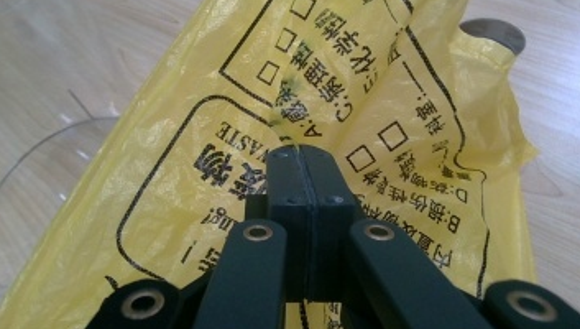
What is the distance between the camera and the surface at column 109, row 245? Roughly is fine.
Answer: 10 cm
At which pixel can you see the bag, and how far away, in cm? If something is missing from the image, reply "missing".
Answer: column 347, row 63, 12 cm
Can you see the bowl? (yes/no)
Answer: No
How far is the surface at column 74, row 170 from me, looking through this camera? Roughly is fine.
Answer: 25 cm
